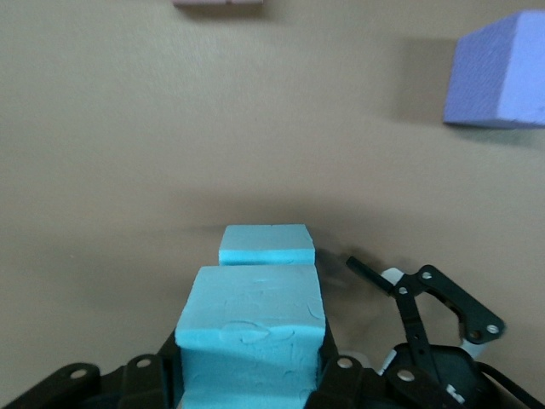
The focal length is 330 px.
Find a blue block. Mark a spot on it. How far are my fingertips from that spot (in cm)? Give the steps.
Where the fingertips would meet: at (254, 333), depth ≈ 16.4 cm
Blue block: at (252, 243), depth ≈ 21.8 cm
Forward = object depth - fingertip depth = 21.8 - 16.4 = 5.4 cm
Right of the fingertips ≈ -0.5 cm
Down from the fingertips ≈ -3.9 cm
Distance = √(forward² + right² + down²) = √(5.4² + (-0.5)² + (-3.9)²) = 6.7 cm
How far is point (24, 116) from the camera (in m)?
0.24
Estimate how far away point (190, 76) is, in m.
0.24
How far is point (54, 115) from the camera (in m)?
0.24
